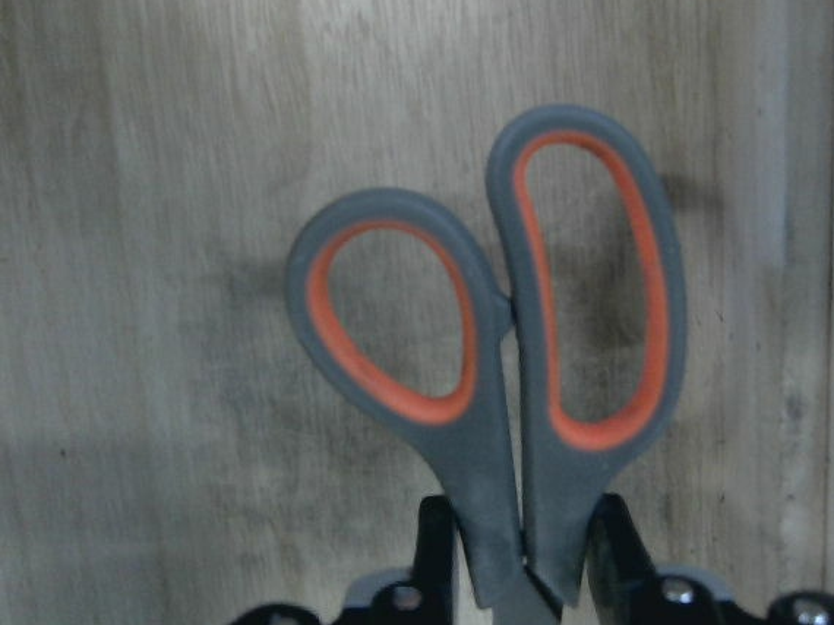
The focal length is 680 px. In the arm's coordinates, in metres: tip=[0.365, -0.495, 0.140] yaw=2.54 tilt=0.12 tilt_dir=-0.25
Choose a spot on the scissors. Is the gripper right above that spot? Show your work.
Scissors: pixel (524, 559)
Going straight down, the gripper lands at: (521, 535)
Offset right in the image ≈ 0.001 m
Offset up in the image ≈ 0.002 m
Image right, in the arm's axes = (cos(yaw), sin(yaw)) = (cos(2.54), sin(2.54)) = (-0.824, 0.566)
Image up, in the arm's axes = (-sin(yaw), cos(yaw)) = (-0.566, -0.824)
Move = offset right × image right + offset up × image up = 0.001 × (-0.824, 0.566) + 0.002 × (-0.566, -0.824) = (-0.002, -0.001) m
Target = tip + move = (0.365, -0.495) + (-0.002, -0.001) = (0.363, -0.496) m
Length of the move = √((-0.002)² + (-0.001)²) = 0.002 m
Lined up (within 0.02 m)? 0.002 < 0.02, so yes
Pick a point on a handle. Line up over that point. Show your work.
Handle: pixel (460, 433)
Going straight down, the gripper lands at: (521, 535)
Offset right in the image ≈ -0.010 m
Offset up in the image ≈ 0.033 m
Image right, in the arm's axes = (cos(yaw), sin(yaw)) = (cos(2.54), sin(2.54)) = (-0.824, 0.566)
Image up, in the arm's axes = (-sin(yaw), cos(yaw)) = (-0.566, -0.824)
Move = offset right × image right + offset up × image up = -0.010 × (-0.824, 0.566) + 0.033 × (-0.566, -0.824) = (-0.010, -0.033) m
Target = tip + move = (0.365, -0.495) + (-0.010, -0.033) = (0.355, -0.528) m
Length of the move = √((-0.010)² + (-0.033)²) = 0.034 m
Lined up already (within 0.02 m)? 0.034 ≥ 0.02, so no
